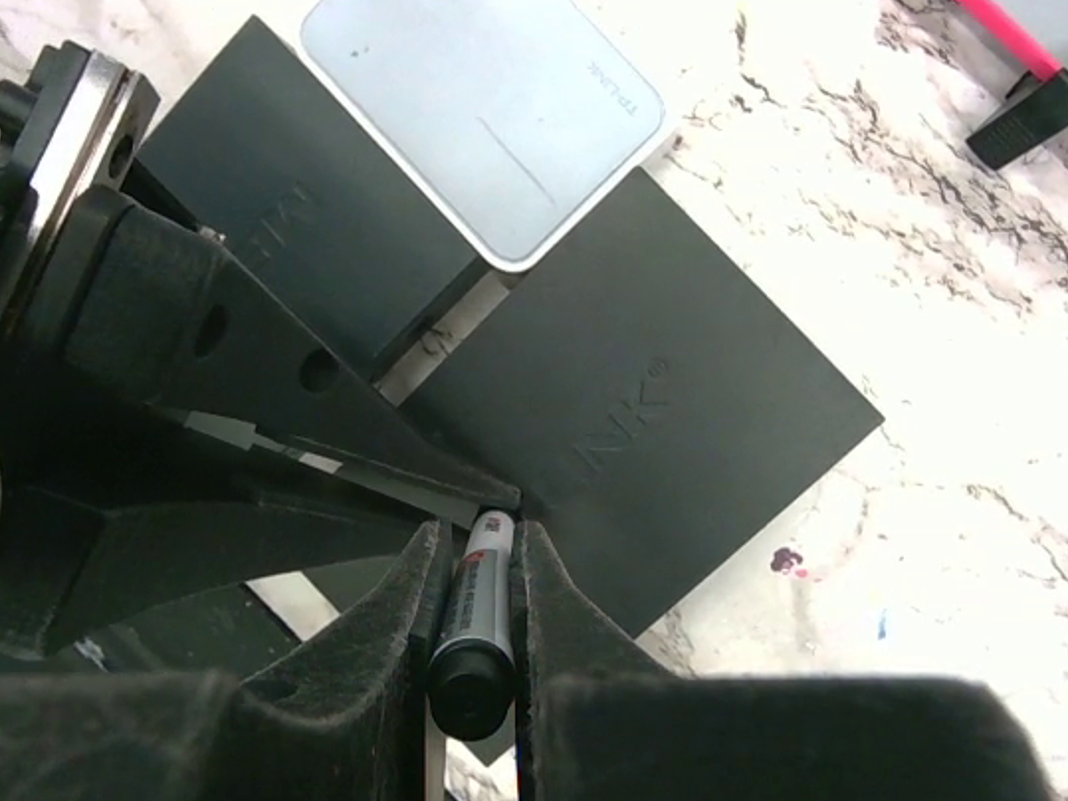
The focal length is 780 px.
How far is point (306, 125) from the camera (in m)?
0.230
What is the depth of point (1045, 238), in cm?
22.5
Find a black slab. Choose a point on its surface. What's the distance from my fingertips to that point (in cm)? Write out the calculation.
Where the fingertips would meet: at (488, 542), depth ≈ 14.9 cm
Black slab: at (260, 151), depth ≈ 23.2 cm
Forward = object depth − fingertip depth = 23.2 − 14.9 = 8.3 cm
Right of the fingertips ≈ -7.2 cm
Down from the fingertips ≈ -10.6 cm
Straight-line distance = √(forward² + right² + down²) = √(8.3² + (-7.2)² + (-10.6)²) = 15.3 cm
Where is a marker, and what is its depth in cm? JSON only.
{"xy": [470, 667], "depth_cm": 9.2}
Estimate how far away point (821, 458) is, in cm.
21.7
